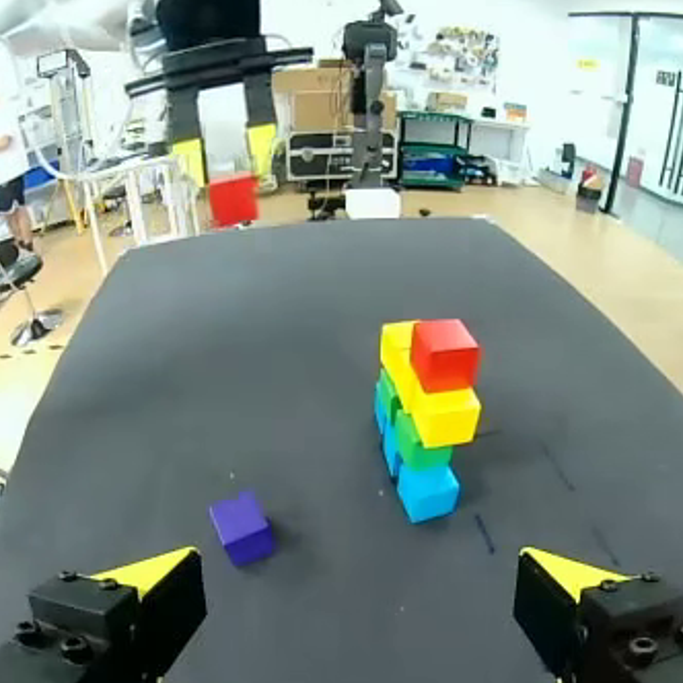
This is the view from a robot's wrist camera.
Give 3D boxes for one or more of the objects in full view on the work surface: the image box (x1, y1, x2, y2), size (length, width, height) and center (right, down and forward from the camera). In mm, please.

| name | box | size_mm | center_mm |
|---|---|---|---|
| purple cube | [210, 492, 276, 566] | [33, 30, 30] | [-62, 116, 244] |

